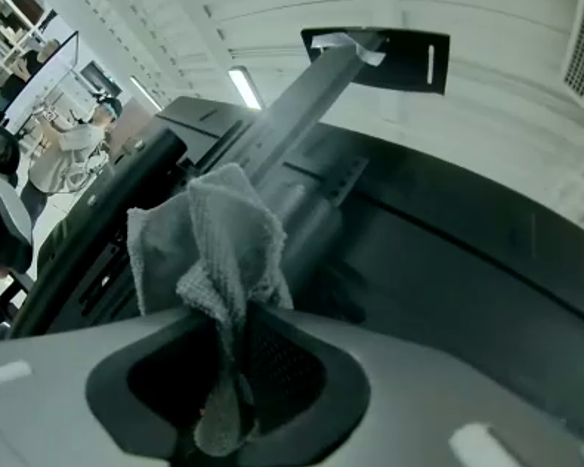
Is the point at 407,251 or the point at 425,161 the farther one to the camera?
the point at 425,161

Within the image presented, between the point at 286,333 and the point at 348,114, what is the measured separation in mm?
2091

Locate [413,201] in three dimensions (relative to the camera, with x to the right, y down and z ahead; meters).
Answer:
(0.146, -0.033, 0.262)

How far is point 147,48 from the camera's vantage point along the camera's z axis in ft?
6.937

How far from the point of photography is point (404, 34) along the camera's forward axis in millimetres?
245

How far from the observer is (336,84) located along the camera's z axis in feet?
0.753

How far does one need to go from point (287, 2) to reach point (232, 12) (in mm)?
625

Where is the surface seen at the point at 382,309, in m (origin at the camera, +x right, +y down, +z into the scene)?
(0.085, 0.071, 0.211)

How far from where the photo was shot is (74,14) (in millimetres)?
1531

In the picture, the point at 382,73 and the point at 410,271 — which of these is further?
the point at 382,73

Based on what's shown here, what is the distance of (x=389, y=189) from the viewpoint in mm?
275

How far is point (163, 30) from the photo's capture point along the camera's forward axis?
5.996 ft

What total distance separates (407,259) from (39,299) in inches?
17.46

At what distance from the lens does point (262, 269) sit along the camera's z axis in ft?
0.351

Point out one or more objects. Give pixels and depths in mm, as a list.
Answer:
- cloth (213,234): 91 mm

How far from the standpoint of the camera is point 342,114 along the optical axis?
1.843 meters

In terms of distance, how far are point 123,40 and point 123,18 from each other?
1.257m

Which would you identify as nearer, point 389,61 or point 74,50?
point 389,61
